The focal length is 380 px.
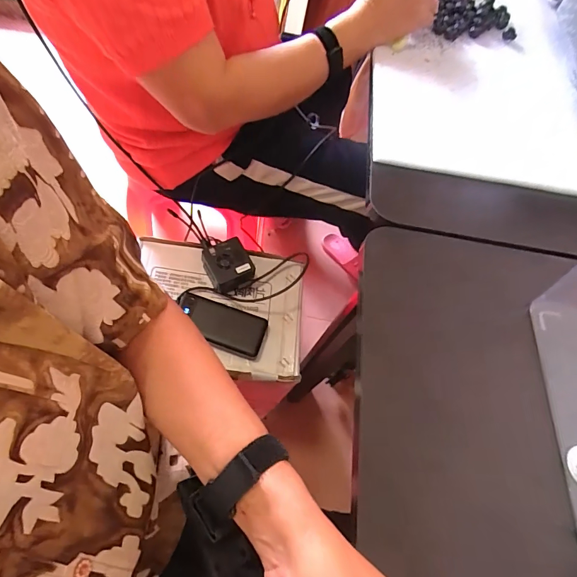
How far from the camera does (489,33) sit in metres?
0.634

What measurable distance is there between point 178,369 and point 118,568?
0.148 meters

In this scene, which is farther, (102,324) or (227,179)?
(227,179)

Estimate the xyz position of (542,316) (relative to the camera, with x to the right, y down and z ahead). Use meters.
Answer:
(0.240, 0.028, 0.418)

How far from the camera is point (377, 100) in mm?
597

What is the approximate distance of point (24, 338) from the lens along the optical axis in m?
0.178

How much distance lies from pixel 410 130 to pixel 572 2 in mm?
275

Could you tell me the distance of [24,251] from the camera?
7.17 inches

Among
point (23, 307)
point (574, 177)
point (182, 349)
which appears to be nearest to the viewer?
point (23, 307)

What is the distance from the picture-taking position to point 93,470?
25.4 cm

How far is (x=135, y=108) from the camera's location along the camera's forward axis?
0.537 m

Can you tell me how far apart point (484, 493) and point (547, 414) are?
0.098m

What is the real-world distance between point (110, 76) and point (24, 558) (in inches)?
21.20

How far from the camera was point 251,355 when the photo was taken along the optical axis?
63.9 centimetres

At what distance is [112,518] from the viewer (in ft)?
0.871

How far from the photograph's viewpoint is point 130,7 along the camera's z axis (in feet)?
1.297

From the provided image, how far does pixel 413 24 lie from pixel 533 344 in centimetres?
47.9

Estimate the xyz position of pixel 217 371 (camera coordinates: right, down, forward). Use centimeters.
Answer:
(-6.0, 6.7, 30.3)

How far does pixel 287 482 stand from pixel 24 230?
22.0cm

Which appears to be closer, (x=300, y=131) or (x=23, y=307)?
(x=23, y=307)

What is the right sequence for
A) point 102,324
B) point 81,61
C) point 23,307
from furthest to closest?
point 81,61 → point 102,324 → point 23,307

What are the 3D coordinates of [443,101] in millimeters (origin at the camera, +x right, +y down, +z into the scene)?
(212, -266, 596)

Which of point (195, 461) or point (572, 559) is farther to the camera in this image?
point (572, 559)
